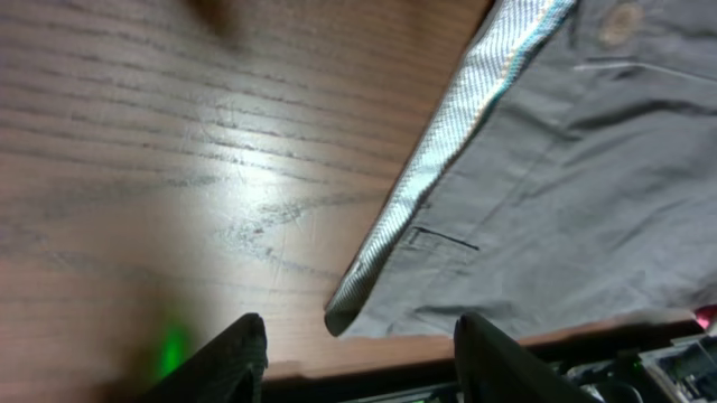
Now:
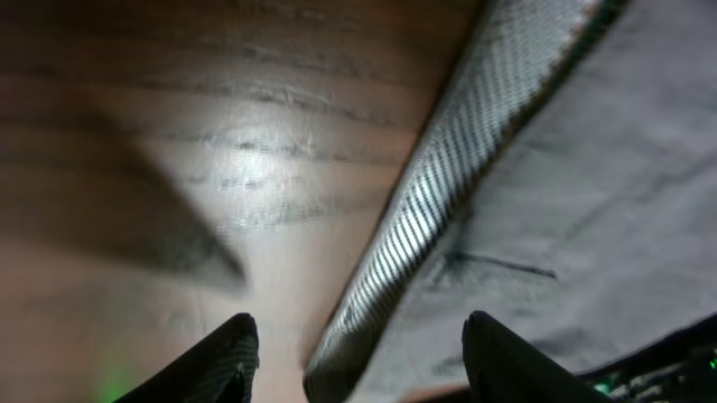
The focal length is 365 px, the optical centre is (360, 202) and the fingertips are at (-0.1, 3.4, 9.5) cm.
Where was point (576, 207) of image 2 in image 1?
[484, 206]
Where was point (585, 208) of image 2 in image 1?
[489, 207]
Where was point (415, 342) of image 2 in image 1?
[398, 282]
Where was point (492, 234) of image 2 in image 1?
[440, 218]
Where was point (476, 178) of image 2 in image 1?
[432, 187]
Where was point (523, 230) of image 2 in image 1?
[457, 217]
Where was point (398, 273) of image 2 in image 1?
[390, 239]
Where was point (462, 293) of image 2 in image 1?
[425, 254]
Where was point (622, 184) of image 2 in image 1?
[505, 195]
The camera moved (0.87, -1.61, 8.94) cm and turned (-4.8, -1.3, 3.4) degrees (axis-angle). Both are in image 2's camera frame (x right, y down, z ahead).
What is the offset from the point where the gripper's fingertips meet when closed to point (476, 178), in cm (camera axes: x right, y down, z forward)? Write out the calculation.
Match in image 1: (432, 187)
Lens distortion: small
Corrected for the turn = (432, 187) rotated by (4.8, 1.3, -3.4) degrees = (439, 152)
Shift in x = 439 - 476 = -37 px
Pixels from centre = 439 - 360 = 79 px
Depth = (focal length × move right - pixels from centre × move ahead) / shift = (365 × 0.87 - 79 × 8.94) / (-37) = (317.55 - 706.26) / (-37) = -388.71 / (-37) = 10.5 cm
Right of the camera = (x - centre x) × depth / focal length = (476 - 360) × 10.5 / 365 = 3.3 cm
Down from the camera = (y - centre y) × depth / focal length = (178 - 202) × 10.5 / 365 = -0.7 cm
Offset = (right, down, depth) - fingertips = (3.3, -0.7, 10.5) - (-0.1, 3.4, 9.5) = (3.4, -4.1, 1.0) cm
Between the fingers? no
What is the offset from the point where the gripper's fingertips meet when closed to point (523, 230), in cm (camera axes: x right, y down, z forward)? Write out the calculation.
Match in image 1: (457, 217)
Lens distortion: small
Corrected for the turn = (457, 217) rotated by (4.8, 1.3, -3.4) degrees = (466, 180)
Shift in x = 466 - 523 = -57 px
Pixels from centre = 466 - 360 = 106 px
Depth = (focal length × move right - pixels from centre × move ahead) / shift = (365 × 0.87 - 106 × 8.94) / (-57) = (317.55 - 947.64) / (-57) = -630.09 / (-57) = 11.1 cm
Right of the camera = (x - centre x) × depth / focal length = (523 - 360) × 11.1 / 365 = 5.0 cm
Down from the camera = (y - centre y) × depth / focal length = (230 - 202) × 11.1 / 365 = 0.9 cm
Offset = (right, down, depth) - fingertips = (5.0, 0.9, 11.1) - (-0.1, 3.4, 9.5) = (5.1, -2.5, 1.6) cm
Between the fingers? no
